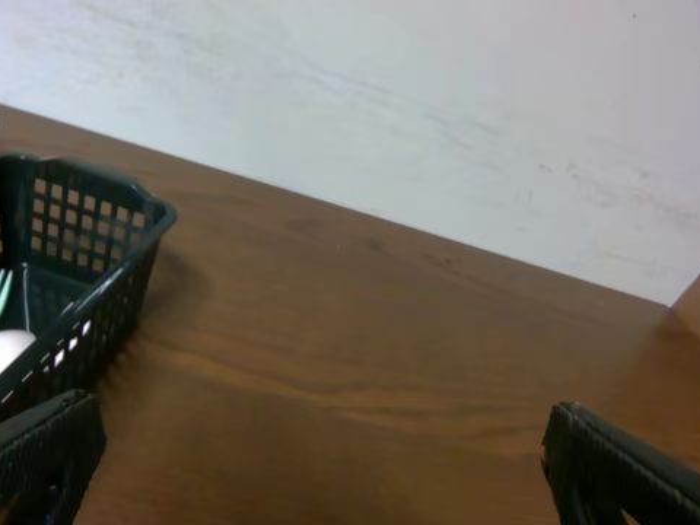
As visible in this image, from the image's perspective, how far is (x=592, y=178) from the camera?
62.2 cm

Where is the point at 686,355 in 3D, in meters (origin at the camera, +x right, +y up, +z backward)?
(0.407, -0.112, -0.598)

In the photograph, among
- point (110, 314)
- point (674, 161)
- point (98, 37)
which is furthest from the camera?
point (674, 161)

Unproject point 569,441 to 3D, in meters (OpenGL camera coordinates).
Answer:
(0.040, -0.033, -0.089)

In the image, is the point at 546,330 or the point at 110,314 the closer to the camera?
the point at 110,314

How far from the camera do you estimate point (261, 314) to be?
1.284ft

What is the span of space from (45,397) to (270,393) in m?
0.139

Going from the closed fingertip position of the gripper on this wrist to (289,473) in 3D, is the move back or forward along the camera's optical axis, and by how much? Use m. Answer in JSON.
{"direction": "forward", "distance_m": 0.181}

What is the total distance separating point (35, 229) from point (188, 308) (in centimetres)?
12.3

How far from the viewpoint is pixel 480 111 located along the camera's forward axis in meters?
0.573

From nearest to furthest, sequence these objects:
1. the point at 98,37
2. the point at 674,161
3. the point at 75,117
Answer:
1. the point at 98,37
2. the point at 75,117
3. the point at 674,161

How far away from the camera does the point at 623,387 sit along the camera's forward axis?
1.592ft

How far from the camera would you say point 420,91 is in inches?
21.97

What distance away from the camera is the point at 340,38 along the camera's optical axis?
52.5 cm

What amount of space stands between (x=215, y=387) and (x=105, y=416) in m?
0.069

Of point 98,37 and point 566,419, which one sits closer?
point 566,419

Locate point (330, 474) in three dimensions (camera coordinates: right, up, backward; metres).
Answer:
(-0.012, -0.128, -0.285)

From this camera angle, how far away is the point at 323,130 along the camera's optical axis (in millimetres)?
578

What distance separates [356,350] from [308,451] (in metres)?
0.113

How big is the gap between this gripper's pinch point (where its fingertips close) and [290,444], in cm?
21.7

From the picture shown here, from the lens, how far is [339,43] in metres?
0.527

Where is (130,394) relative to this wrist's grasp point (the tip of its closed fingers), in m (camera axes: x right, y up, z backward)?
(-0.129, -0.047, -0.188)

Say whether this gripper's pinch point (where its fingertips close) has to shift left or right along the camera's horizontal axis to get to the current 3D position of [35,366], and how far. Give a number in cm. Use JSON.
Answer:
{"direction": "left", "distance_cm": 13.2}

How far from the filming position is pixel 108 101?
21.63 inches

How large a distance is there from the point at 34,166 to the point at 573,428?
13.67 inches

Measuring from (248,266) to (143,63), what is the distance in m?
0.286

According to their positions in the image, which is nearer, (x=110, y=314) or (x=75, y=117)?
(x=110, y=314)
